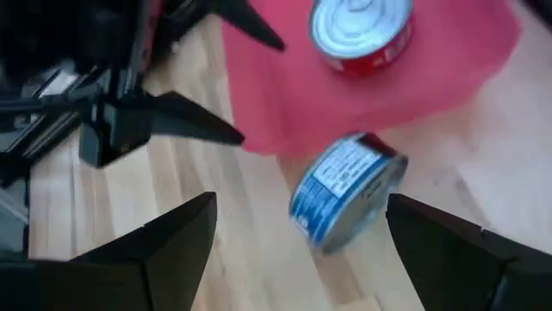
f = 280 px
The fingertips would draw even with the blue can near [345, 190] after a forward move of 41mm.
Centering the tool tip on the blue can near [345, 190] calls for a sideways translation of 27mm to the right.
